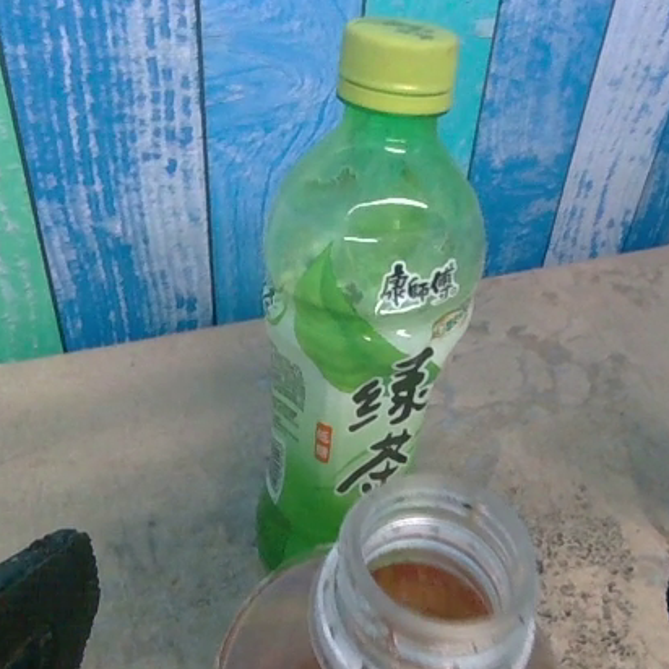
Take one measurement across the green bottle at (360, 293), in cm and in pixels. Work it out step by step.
Real size ≈ 6.0 cm
Edge pixels: (265, 291), (469, 297)
Size in pixels = √((469 - 265)² + (297 - 291)²) = 204 px
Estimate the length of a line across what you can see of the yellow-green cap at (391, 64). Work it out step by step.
Real size ≈ 2.9 cm
Edge pixels: (339, 59), (456, 72)
Size in pixels = √((456 - 339)² + (72 - 59)²) = 118 px
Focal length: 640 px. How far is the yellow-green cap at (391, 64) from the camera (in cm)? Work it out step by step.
Distance from the camera = focal length · real size / size in pixels = 640 · 2.9 / 118 = 15.7 cm
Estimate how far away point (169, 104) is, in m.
0.345
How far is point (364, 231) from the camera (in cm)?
16.6
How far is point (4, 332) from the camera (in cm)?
37.3
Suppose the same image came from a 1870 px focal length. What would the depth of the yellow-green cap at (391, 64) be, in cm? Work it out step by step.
Distance from the camera = focal length · real size / size in pixels = 1870 · 2.9 / 118 = 46.0 cm
